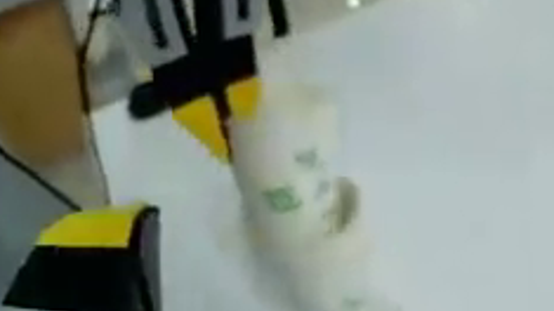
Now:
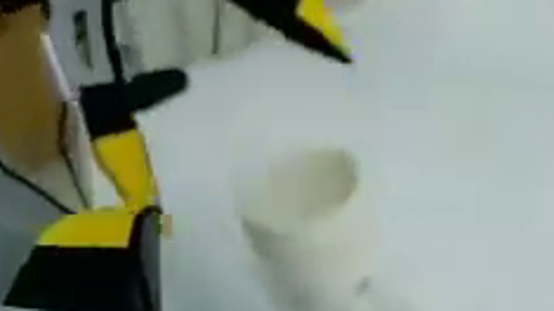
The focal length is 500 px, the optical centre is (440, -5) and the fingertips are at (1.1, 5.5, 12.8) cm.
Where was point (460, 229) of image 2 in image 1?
[455, 230]
